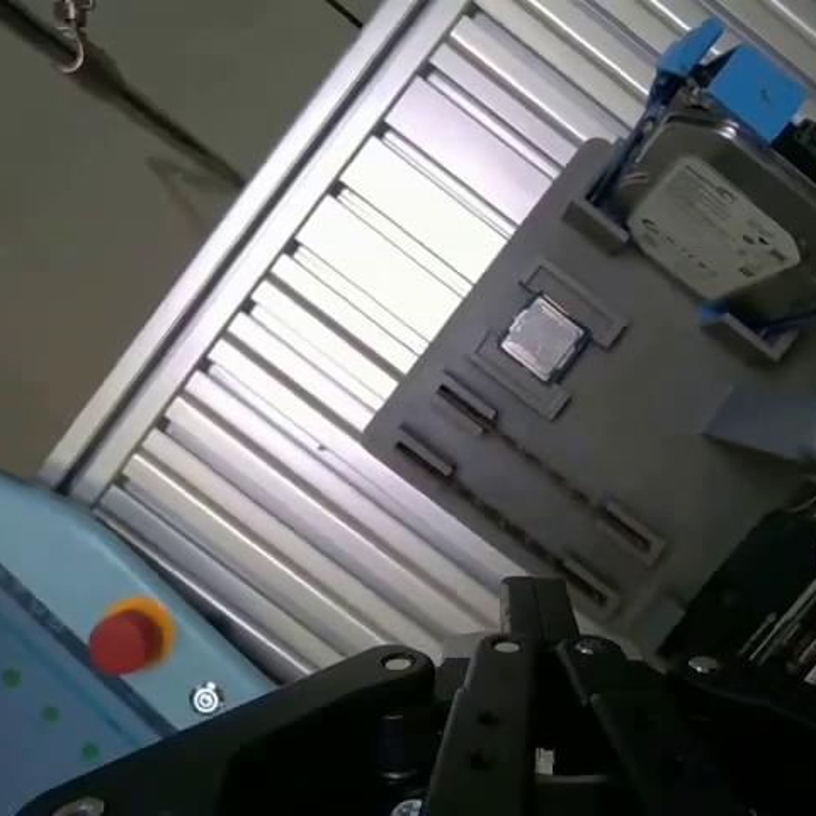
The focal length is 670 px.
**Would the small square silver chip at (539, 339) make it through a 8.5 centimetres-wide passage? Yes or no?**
Yes.

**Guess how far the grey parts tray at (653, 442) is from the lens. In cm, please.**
35.9 centimetres.

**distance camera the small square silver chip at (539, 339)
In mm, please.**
344 millimetres.

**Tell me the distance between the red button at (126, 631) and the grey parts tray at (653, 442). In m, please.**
0.279 metres.

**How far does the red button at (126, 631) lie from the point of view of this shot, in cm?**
31.8 centimetres.

